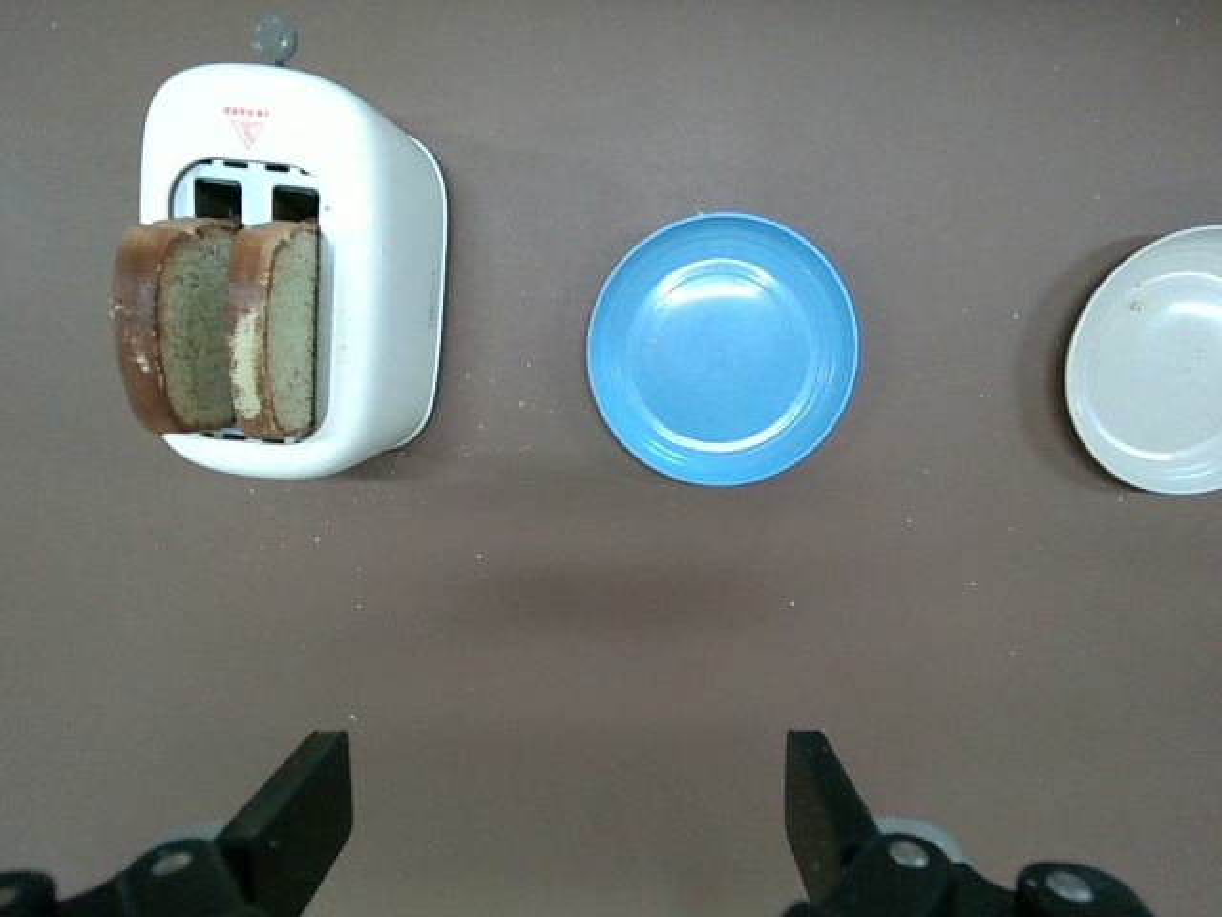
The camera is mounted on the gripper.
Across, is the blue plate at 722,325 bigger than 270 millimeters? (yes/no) No.
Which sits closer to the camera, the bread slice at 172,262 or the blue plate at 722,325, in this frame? Pretty sure it's the bread slice.
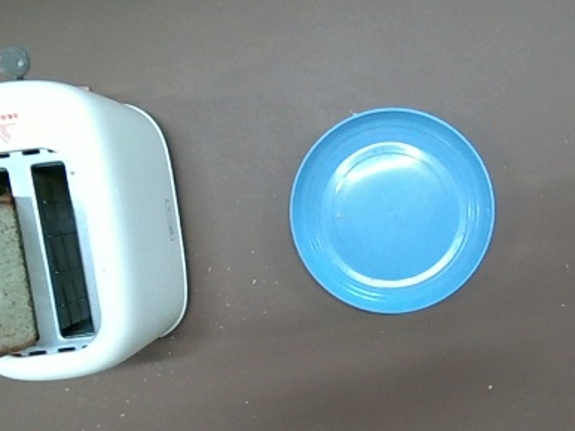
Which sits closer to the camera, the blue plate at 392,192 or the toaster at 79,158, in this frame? Pretty sure it's the toaster.
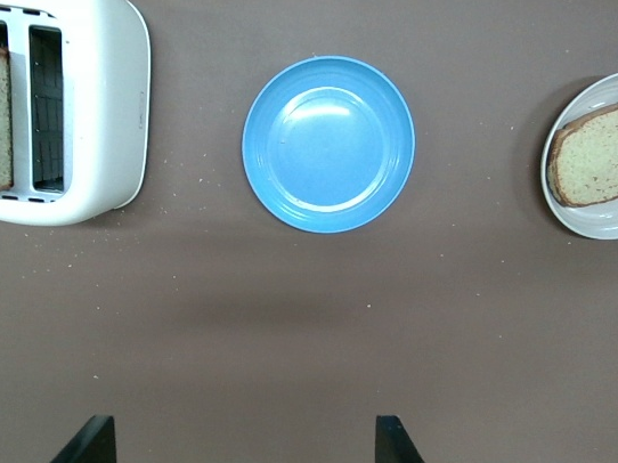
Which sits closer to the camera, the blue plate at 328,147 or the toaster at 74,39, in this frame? Pretty sure it's the toaster.
